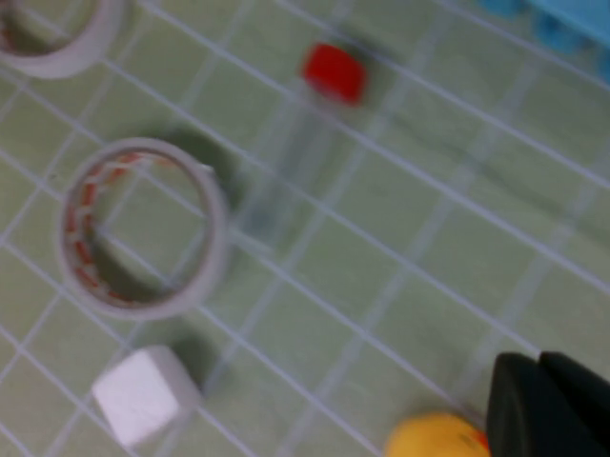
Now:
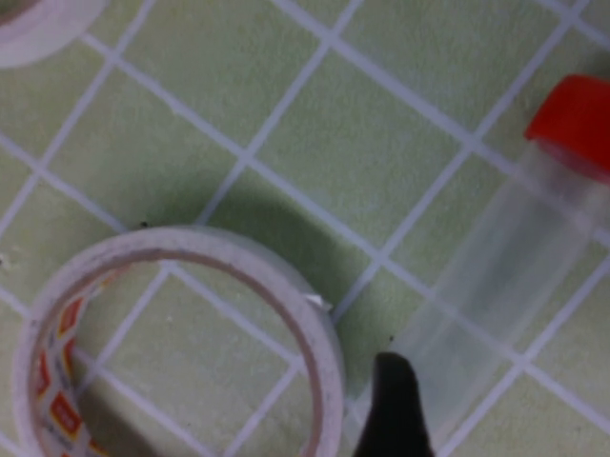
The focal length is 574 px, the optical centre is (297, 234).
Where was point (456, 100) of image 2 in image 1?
[283, 74]
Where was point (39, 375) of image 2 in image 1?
[68, 221]
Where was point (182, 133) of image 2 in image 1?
[148, 103]
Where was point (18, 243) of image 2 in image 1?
[63, 167]
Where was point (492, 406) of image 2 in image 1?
[310, 232]
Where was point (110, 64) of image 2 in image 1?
[113, 71]
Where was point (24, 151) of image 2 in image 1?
[68, 119]
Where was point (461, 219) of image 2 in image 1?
[289, 133]
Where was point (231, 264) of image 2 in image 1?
[165, 156]
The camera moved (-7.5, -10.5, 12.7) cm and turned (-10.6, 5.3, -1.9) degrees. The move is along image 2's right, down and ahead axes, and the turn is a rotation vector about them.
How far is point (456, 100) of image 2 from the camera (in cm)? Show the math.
In image 1: (283, 74)
Lens distortion: small
With the camera's turn undone = (283, 74) rotated by (10.6, -5.3, 1.9) degrees = (234, -51)
Parallax in x = 234 - 456 = -222 px
Pixels from centre = 234 - 297 = -63 px
Depth = (focal length * move right - pixels from centre * move ahead) / parallax = (574 * (-7.5) - (-63) * 12.7) / (-222) = (-4305 - (-800.1)) / (-222) = -3504.9 / (-222) = 15.8 cm
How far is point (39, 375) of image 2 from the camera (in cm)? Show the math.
In image 1: (68, 221)
Lens distortion: small
With the camera's turn undone = (68, 221) rotated by (10.6, -5.3, 1.9) degrees = (0, 101)
Parallax in y = 101 - 375 = -274 px
Pixels from centre = 101 - 234 = -133 px
Depth = (focal length * move down - pixels from centre * move ahead) / parallax = (574 * (-10.5) - (-133) * 12.7) / (-274) = (-6027 - (-1689.1)) / (-274) = -4337.9 / (-274) = 15.8 cm
